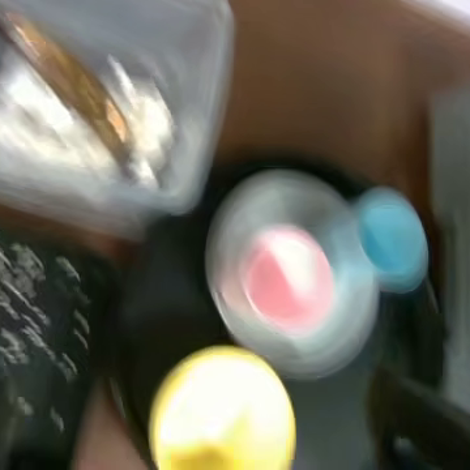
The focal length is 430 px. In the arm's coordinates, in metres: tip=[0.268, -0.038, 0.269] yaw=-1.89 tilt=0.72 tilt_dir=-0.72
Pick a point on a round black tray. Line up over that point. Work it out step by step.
Round black tray: pixel (167, 324)
Going straight down, the gripper lands at: (79, 336)
Gap right in the image ≈ 0.077 m
Gap up in the image ≈ 0.011 m
Image right, in the arm's axes = (cos(yaw), sin(yaw)) = (cos(-1.89), sin(-1.89)) = (-0.314, -0.949)
Image up, in the arm's axes = (-sin(yaw), cos(yaw)) = (0.949, -0.314)
Move = gap right · image right + gap up · image up = 0.077 · (-0.314, -0.949) + 0.011 · (0.949, -0.314) = (-0.014, -0.077) m
Goal = tip + move = (0.268, -0.038) + (-0.014, -0.077) = (0.254, -0.115) m
Length of the move = √((-0.014)² + (-0.077)²) = 0.078 m
Already lined up (within 0.02 m)? 0.078 ≥ 0.02, so no
